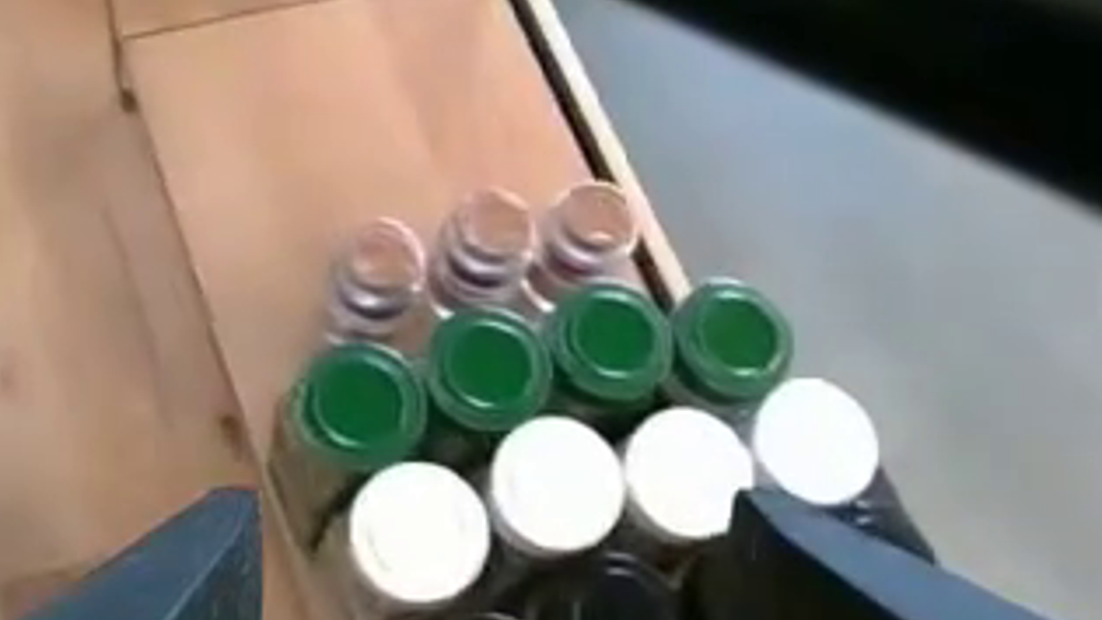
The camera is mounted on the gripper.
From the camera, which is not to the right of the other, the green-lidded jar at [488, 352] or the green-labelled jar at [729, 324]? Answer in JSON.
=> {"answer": "the green-lidded jar"}
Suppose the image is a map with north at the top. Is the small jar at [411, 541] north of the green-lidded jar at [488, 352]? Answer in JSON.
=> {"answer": "no"}
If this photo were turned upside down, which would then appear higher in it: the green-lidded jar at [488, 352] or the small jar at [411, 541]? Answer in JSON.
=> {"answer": "the small jar"}
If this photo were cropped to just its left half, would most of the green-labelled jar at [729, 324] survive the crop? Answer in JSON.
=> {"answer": "no"}
